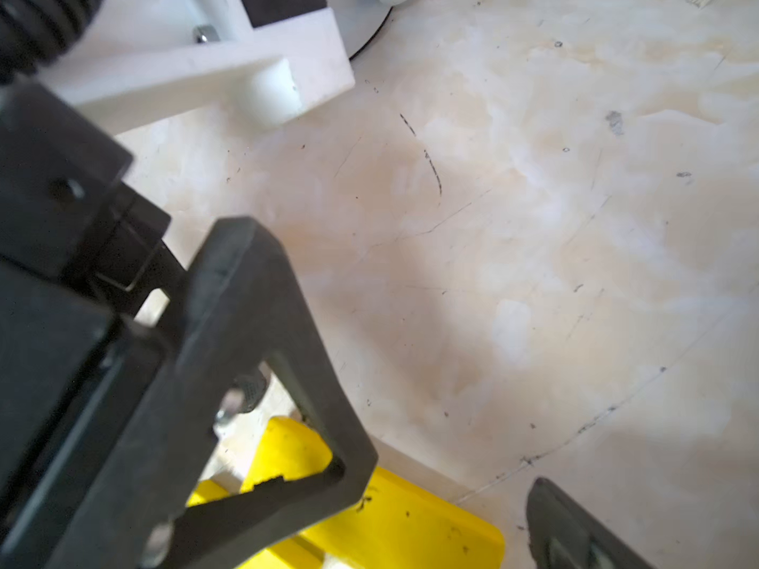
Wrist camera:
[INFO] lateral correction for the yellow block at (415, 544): right
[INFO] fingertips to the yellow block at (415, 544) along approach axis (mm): 10
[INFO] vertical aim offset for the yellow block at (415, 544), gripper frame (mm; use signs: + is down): 30
